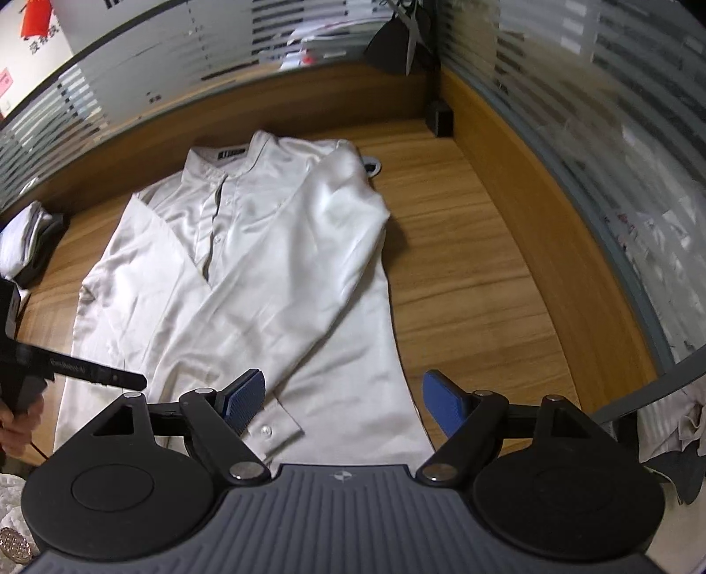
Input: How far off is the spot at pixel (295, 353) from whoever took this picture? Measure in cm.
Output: 35.3 centimeters
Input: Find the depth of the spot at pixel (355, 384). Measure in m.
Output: 0.330 meters
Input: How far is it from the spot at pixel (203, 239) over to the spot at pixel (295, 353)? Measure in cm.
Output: 25.0 centimeters
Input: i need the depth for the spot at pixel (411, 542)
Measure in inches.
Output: 1.5 inches
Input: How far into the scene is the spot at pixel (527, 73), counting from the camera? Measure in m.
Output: 0.264 meters
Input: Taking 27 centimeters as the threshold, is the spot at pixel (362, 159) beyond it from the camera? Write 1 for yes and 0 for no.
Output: 1
